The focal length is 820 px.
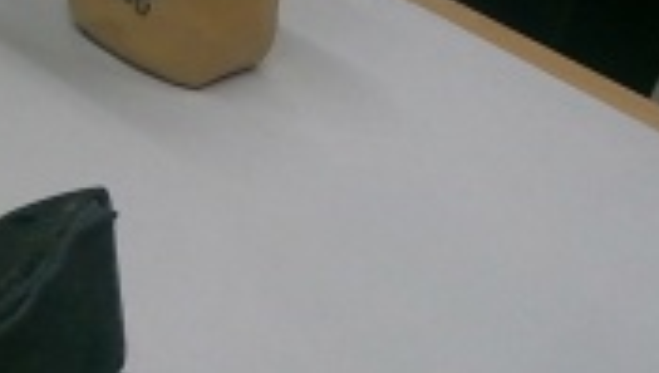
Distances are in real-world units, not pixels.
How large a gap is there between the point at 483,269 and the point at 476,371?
51 mm

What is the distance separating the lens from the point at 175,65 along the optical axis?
0.321m

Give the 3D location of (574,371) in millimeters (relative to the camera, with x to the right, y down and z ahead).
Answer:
(75, 56, 245)

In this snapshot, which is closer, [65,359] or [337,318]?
[65,359]

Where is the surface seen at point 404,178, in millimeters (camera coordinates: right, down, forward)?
(29, -3, 313)

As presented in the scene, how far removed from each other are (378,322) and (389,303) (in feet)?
0.035

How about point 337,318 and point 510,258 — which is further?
point 510,258

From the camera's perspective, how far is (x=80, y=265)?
85 millimetres

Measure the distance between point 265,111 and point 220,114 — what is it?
2.0 cm

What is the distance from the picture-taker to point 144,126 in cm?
29.8

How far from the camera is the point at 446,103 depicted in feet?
1.248

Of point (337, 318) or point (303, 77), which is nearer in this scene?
point (337, 318)

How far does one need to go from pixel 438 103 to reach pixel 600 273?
121mm

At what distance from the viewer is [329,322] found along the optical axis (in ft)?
0.775

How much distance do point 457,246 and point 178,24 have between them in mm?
133

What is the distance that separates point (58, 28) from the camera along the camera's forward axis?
342 millimetres

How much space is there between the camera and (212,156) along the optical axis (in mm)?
292

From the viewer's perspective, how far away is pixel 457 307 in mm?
257

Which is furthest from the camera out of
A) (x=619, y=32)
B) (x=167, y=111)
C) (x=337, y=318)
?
(x=619, y=32)

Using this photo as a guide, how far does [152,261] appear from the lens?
0.784ft

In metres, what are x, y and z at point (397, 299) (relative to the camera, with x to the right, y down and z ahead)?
(0.021, 0.035, 0.252)

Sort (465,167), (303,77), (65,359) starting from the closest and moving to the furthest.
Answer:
(65,359), (465,167), (303,77)
